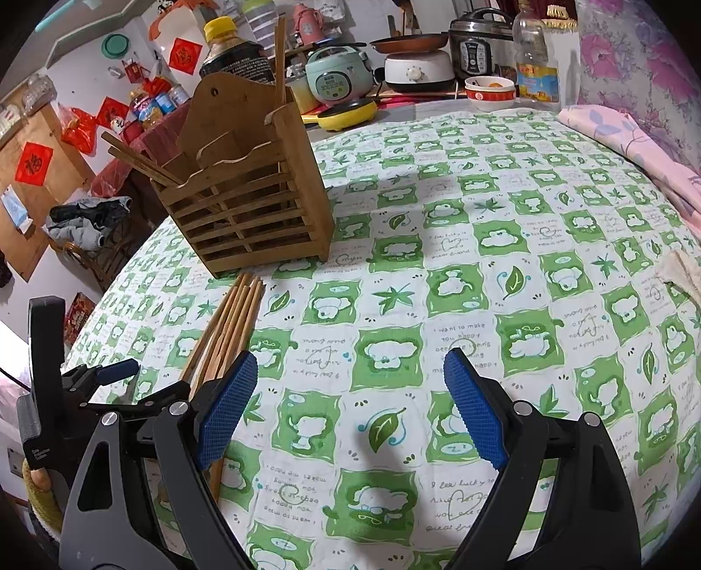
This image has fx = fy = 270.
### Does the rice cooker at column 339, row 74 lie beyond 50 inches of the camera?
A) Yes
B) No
B

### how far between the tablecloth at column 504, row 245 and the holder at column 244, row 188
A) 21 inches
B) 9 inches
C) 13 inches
B

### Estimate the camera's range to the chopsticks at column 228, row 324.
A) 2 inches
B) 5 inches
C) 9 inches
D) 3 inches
C

